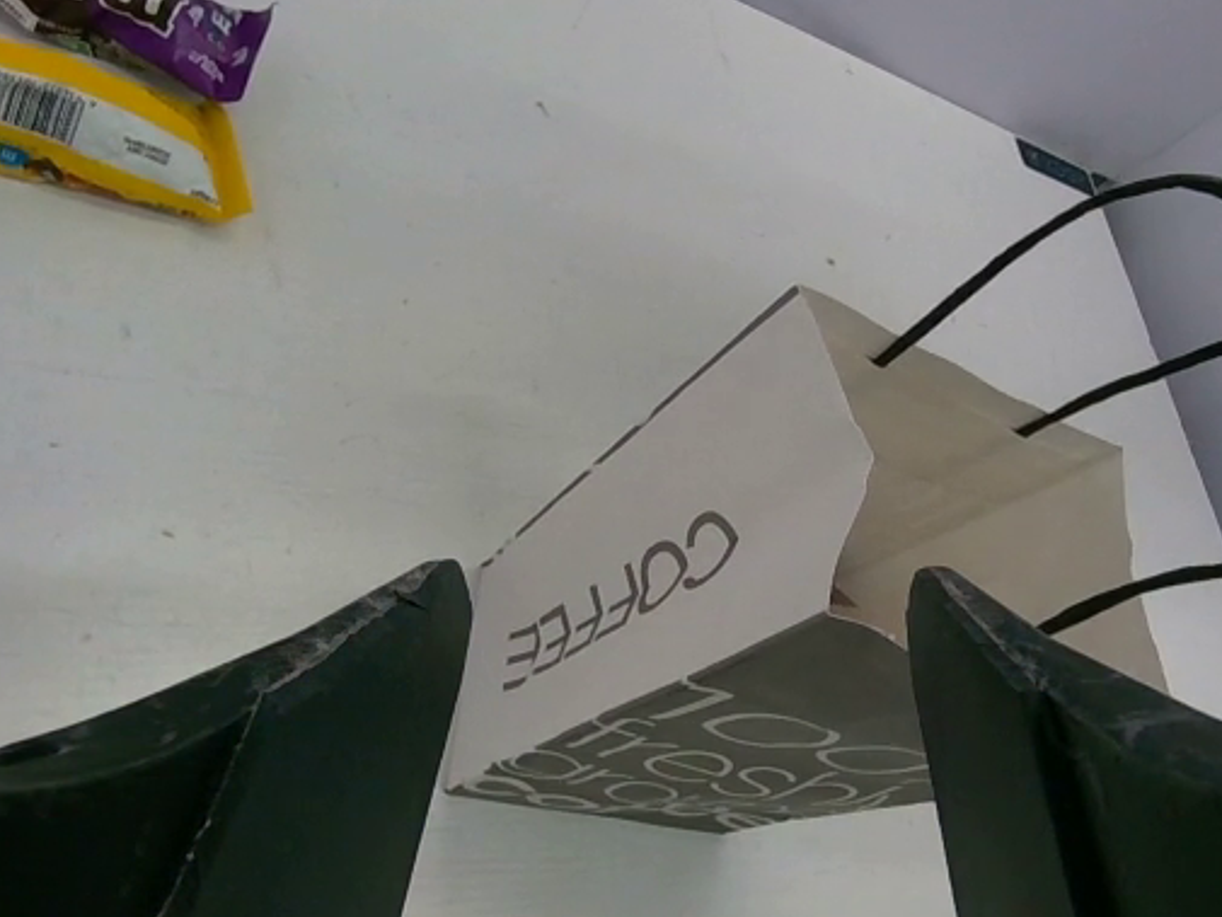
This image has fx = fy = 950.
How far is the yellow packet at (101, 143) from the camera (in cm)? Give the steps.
Physical size ≈ 4.4 cm
Endpoints: (90, 191), (117, 75)
Size in pixels = √((117 − 90)² + (191 − 75)²) = 119 px
Depth = focal length × physical size / size in pixels = 950 × 4.4 / 119 = 35.1 cm
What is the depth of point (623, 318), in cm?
50.0
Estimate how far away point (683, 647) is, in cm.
24.1
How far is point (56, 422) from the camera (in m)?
0.33
